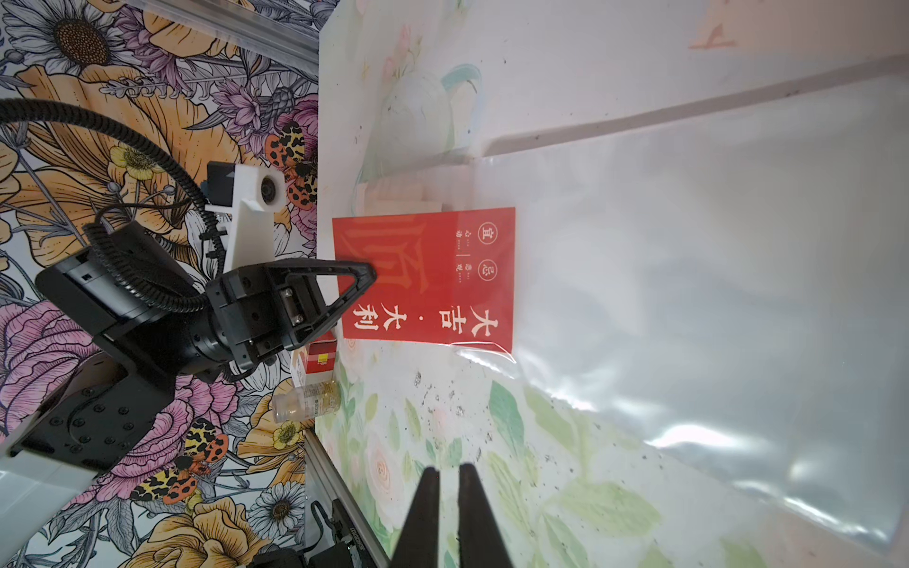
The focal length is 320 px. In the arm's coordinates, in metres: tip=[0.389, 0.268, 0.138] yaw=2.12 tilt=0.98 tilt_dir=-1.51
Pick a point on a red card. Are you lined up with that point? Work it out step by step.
Red card: at (440, 297)
Where the gripper would land if lowered straight down: (460, 472)
Offset right in the image ≈ -0.123 m
Offset up in the image ≈ 0.042 m
Image right, in the arm's axes = (cos(yaw), sin(yaw)) = (cos(2.12), sin(2.12)) = (-0.522, 0.853)
Image up, in the arm's axes = (-sin(yaw), cos(yaw)) = (-0.853, -0.522)
Move = offset right × image right + offset up × image up = -0.123 × (-0.522, 0.853) + 0.042 × (-0.853, -0.522) = (0.028, -0.127) m
Goal = tip + move = (0.389, 0.268) + (0.028, -0.127) = (0.417, 0.141) m
Length of the move = √(0.028² + (-0.127)²) = 0.130 m
Lined up (within 0.02 m)? 0.130 ≥ 0.02, so no
